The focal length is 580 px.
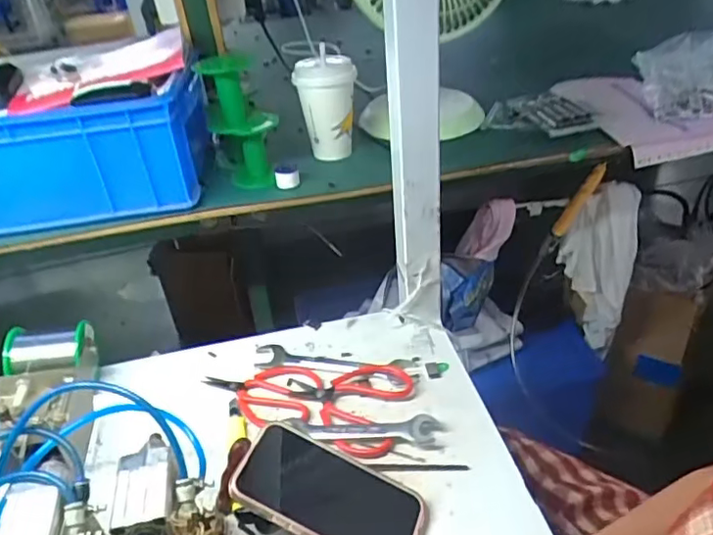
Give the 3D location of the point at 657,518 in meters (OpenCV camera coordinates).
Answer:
(0.184, 0.153, 0.356)

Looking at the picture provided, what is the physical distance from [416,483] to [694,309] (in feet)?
2.83

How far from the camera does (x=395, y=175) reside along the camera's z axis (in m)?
0.68

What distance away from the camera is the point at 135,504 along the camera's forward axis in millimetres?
402

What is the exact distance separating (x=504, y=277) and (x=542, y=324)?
16.1 centimetres

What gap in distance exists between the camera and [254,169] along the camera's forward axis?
27.29 inches

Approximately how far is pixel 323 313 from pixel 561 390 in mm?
528

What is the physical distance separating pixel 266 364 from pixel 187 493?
0.792 feet

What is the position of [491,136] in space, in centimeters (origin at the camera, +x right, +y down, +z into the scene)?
(18.4, -17.8, 79.5)

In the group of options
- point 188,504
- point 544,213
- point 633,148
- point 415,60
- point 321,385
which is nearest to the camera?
point 188,504

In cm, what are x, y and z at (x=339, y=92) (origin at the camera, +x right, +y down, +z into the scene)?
(-2.1, -21.6, 72.1)

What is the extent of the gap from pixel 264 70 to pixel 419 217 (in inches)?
27.12

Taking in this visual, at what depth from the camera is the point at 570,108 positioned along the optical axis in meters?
0.78

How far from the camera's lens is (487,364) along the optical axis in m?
1.07

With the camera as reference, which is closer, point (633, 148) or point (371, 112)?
point (633, 148)

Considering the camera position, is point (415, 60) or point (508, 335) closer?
point (415, 60)

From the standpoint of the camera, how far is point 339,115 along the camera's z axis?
77.0 centimetres

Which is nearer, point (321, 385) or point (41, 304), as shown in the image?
point (321, 385)

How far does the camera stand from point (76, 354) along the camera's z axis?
1.921 ft

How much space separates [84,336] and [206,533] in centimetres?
31.3

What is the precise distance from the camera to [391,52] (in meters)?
0.54

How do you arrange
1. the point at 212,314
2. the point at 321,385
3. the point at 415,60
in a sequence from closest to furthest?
the point at 415,60 < the point at 321,385 < the point at 212,314

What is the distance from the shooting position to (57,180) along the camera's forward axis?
2.020 feet
